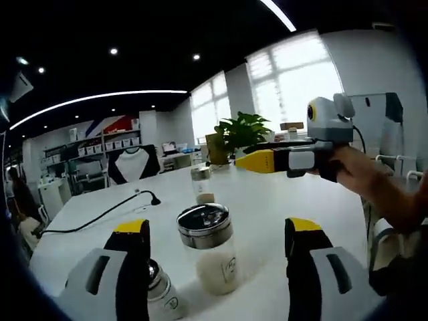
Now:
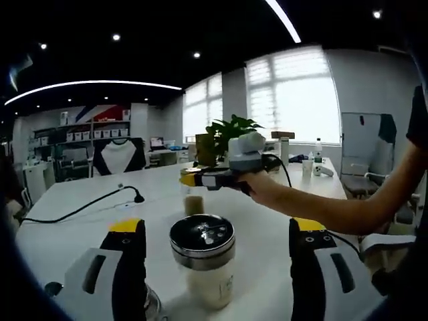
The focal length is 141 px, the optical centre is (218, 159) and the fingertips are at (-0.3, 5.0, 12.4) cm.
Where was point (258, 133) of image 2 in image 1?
[265, 127]
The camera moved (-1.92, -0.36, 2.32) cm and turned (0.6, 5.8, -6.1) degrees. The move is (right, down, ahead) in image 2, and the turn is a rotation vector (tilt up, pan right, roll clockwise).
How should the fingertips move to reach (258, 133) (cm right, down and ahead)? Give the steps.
In image 1: (265, 127)
Lens distortion: small
With the camera's turn undone = (265, 127) rotated by (-0.6, -5.8, 6.1) degrees = (252, 134)
Disparity in x = 252 − 258 = -6 px, too small to triangulate
Estimated depth ≈ 25.5 cm
Right of the camera ≈ 7.5 cm
Down from the camera ≈ -4.9 cm
From the fingertips = (right, down, depth) − fingertips = (7.5, -4.9, 25.5) − (-0.3, 5.0, 12.4) = (7.8, -9.9, 13.1) cm
Between the fingers? no
